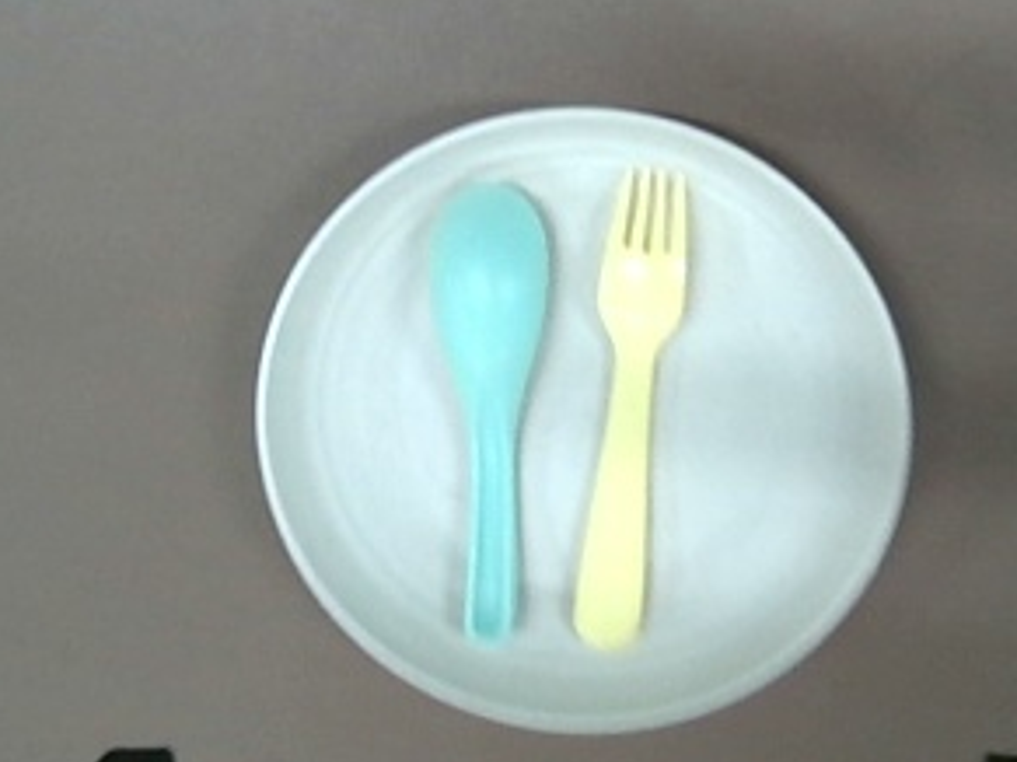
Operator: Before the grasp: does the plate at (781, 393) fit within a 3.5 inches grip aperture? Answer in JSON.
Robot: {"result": false}
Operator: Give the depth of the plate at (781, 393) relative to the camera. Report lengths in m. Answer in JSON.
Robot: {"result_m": 0.423}
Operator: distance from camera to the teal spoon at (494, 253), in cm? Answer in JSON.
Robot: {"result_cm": 39.6}
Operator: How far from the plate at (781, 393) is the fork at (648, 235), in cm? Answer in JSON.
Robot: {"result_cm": 6.6}
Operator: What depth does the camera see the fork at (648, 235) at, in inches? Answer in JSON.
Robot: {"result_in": 16.0}
